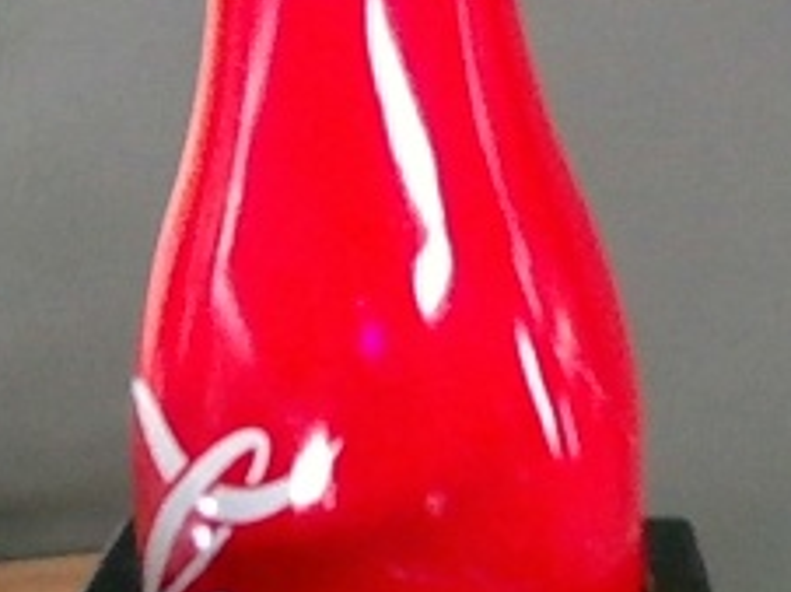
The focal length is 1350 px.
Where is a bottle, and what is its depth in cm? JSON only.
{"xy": [383, 397], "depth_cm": 11.0}
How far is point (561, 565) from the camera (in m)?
0.116
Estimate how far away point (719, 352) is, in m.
0.546
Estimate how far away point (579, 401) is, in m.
0.117
